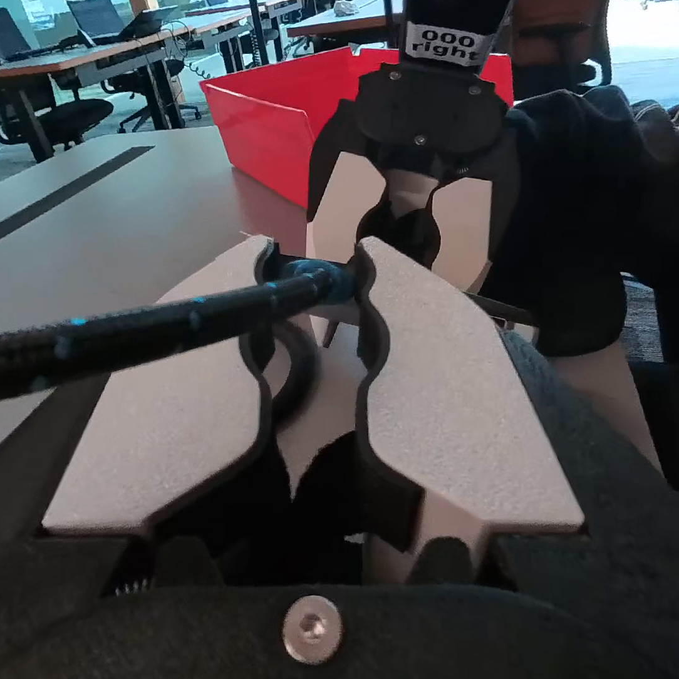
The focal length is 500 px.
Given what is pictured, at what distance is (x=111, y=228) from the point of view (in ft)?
1.633

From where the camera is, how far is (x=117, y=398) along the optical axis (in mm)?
80

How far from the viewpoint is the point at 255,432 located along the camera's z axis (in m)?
0.076

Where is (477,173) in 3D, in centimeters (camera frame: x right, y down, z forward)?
(6.3, -7.9, 22.8)

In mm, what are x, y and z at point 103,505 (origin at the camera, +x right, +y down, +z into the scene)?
(-31, 21, 67)

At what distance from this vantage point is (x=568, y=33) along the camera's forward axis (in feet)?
5.792

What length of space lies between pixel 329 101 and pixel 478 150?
478 mm

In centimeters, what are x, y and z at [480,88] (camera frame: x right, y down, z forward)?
(6.9, -12.6, 23.9)

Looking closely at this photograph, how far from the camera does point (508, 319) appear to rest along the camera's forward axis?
0.581 ft

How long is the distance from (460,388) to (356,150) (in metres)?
0.178

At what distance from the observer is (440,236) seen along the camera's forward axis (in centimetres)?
22.0

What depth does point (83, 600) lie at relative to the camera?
0.058m

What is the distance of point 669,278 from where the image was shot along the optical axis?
31.8 centimetres

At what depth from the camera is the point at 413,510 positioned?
0.072 meters
